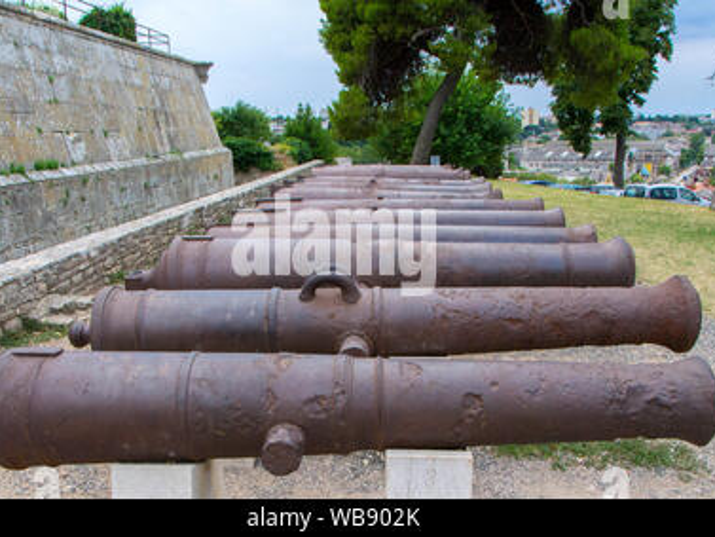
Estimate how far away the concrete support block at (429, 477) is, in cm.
229.9
